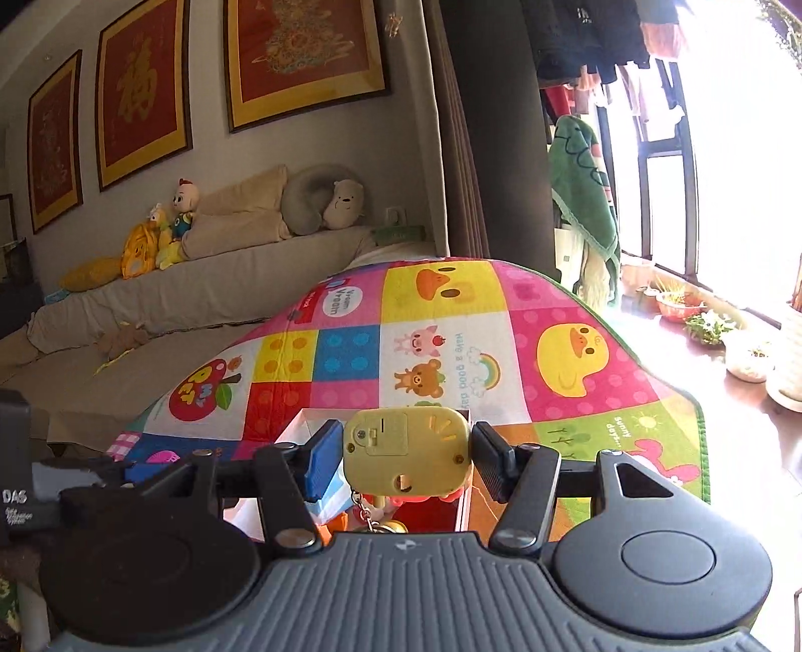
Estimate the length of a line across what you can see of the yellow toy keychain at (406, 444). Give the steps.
Actual size: about 3.1 cm
Opposite edges: (406, 406), (407, 496)
Apparent size = sqrt((407 - 406)^2 + (496 - 406)^2) = 90 px
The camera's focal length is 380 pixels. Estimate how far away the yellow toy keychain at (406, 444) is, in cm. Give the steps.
Distance from the camera = focal length * actual size / apparent size = 380 * 3.1 / 90 = 13.1 cm
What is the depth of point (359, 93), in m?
1.207
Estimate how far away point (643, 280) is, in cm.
237.2
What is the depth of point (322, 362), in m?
0.552
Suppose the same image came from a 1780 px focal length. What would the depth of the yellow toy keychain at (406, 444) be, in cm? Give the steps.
Distance from the camera = focal length * actual size / apparent size = 1780 * 3.1 / 90 = 61.3 cm
